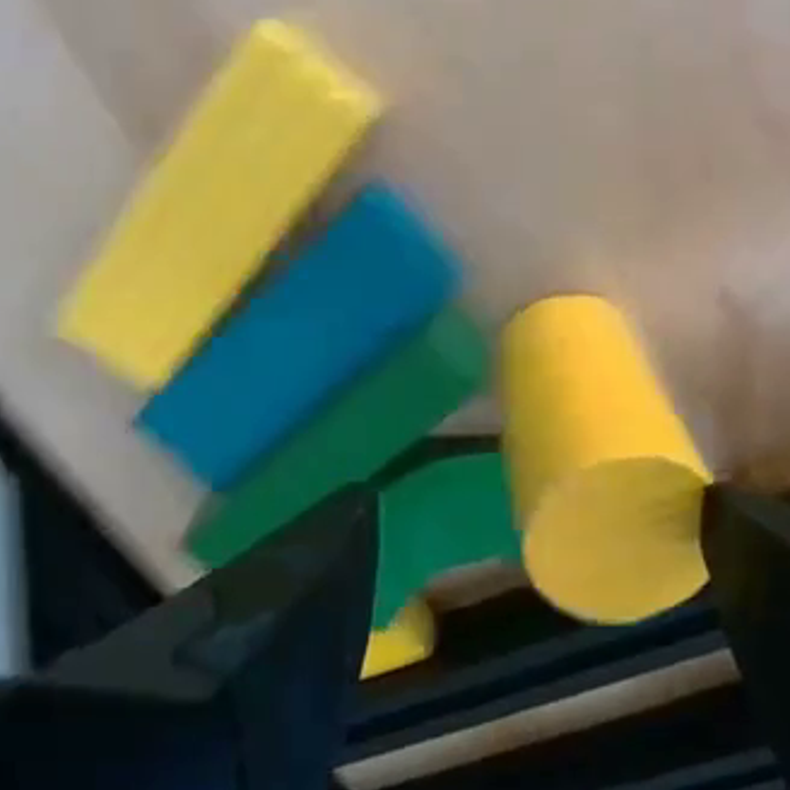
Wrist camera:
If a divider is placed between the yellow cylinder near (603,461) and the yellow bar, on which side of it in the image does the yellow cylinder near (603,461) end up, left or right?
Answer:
Right
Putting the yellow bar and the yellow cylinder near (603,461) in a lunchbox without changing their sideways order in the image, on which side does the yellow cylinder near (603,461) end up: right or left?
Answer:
Right
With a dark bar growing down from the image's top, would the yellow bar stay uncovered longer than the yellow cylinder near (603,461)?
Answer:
No
